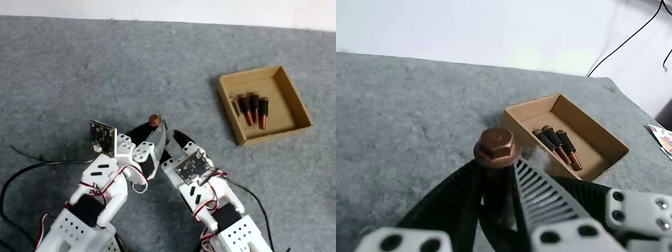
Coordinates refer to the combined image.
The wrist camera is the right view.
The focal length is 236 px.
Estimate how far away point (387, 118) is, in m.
0.299
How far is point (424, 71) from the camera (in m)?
0.414
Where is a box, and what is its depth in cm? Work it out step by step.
Location: (530, 103)
Opposite edges: (517, 104), (604, 171)
Size in pixels = √((604 - 517)² + (171 - 104)²) = 110 px
Actual size ≈ 18.3 cm
Distance from the camera = focal length · actual size / size in pixels = 236 · 18.3 / 110 = 39.3 cm
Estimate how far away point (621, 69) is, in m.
0.843
